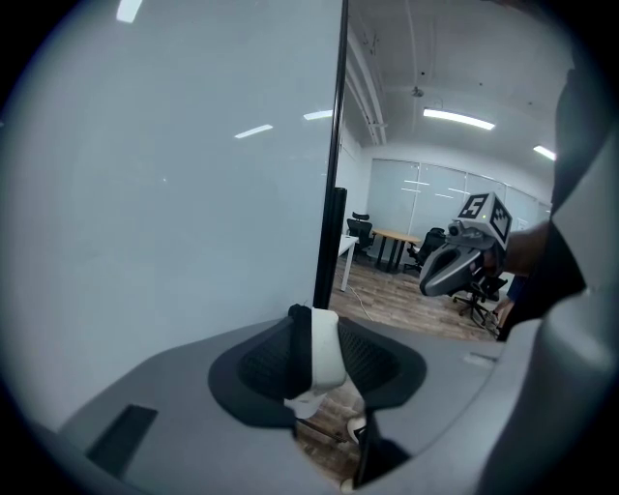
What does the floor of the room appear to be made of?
Wood or wood-look planks
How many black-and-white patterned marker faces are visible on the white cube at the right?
Two patterned marker faces are visible on the cube.
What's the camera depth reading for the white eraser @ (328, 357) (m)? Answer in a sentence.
The white eraser @ (328, 357) sits about 0.09 m away.
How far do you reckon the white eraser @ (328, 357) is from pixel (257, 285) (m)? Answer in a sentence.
My estimate is 0.07 m.
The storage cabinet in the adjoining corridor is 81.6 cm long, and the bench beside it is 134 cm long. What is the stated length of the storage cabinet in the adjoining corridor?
81.6 cm
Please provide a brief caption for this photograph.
Gripper before a large whiteboard in an office
